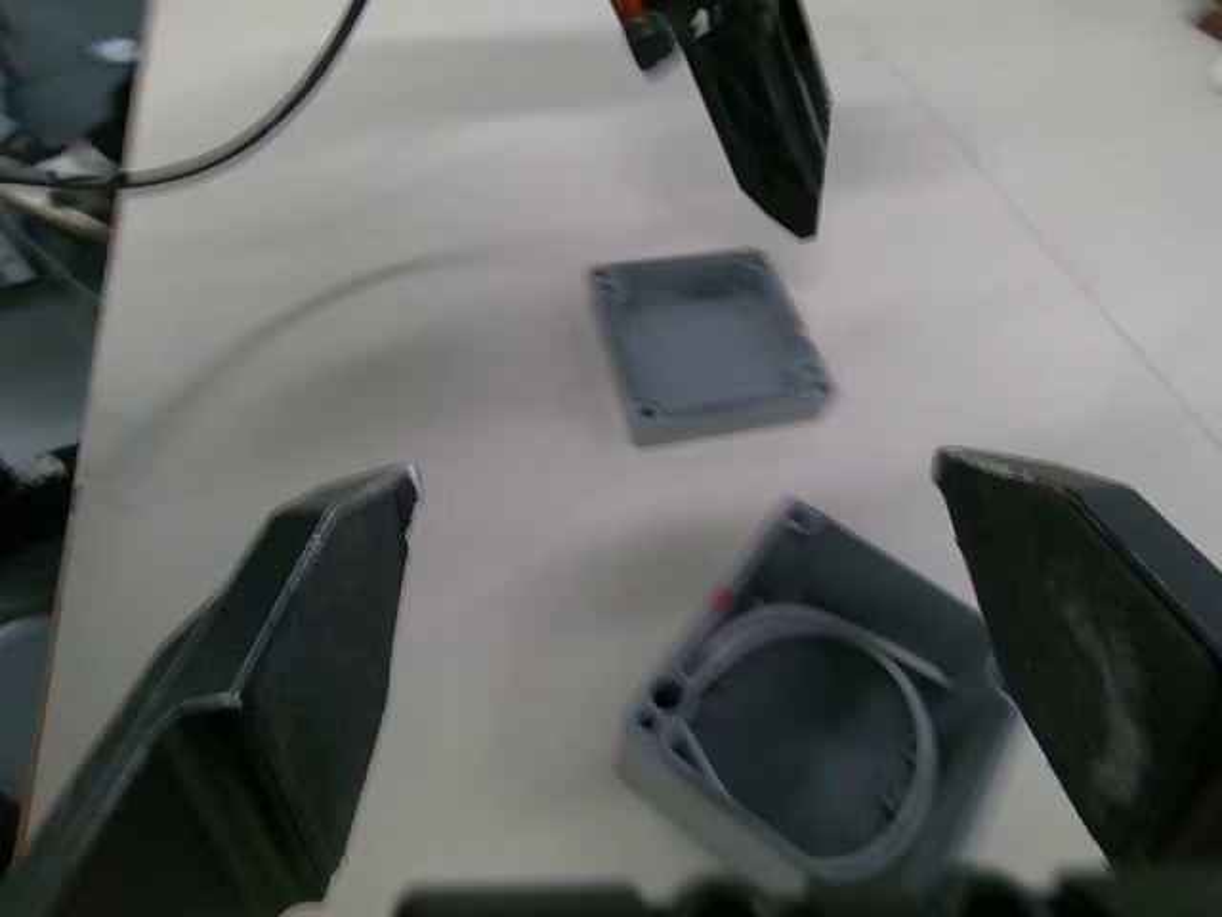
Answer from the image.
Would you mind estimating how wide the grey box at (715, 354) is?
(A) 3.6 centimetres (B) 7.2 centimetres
(B) 7.2 centimetres
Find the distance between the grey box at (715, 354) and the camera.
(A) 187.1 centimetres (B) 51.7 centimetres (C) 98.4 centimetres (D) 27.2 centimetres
(D) 27.2 centimetres
